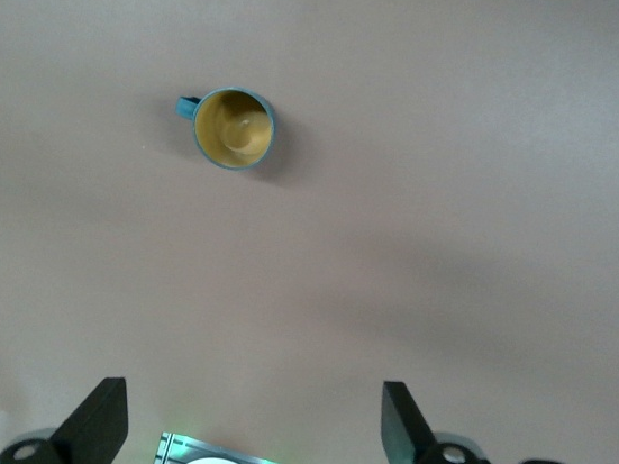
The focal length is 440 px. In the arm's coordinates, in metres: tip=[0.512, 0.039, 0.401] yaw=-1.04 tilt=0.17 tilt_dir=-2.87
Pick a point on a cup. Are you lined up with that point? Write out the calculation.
Cup: at (233, 118)
Spot straight below the gripper: (288, 192)
Error right in the picture: about -0.067 m
Error up in the picture: about 0.090 m
Picture right, in the arm's axes = (cos(yaw), sin(yaw)) = (cos(-1.04), sin(-1.04)) = (0.506, -0.862)
Picture up, in the arm's axes = (-sin(yaw), cos(yaw)) = (0.862, 0.506)
Move = error right * picture right + error up * picture up = -0.067 * (0.506, -0.862) + 0.090 * (0.862, 0.506) = (0.044, 0.103) m
Target = tip + move = (0.512, 0.039) + (0.044, 0.103) = (0.556, 0.142) m
Distance to move = sqrt(0.044^2 + 0.103^2) = 0.112 m
Lined up (within 0.02 m)? 0.112 >= 0.02, so no
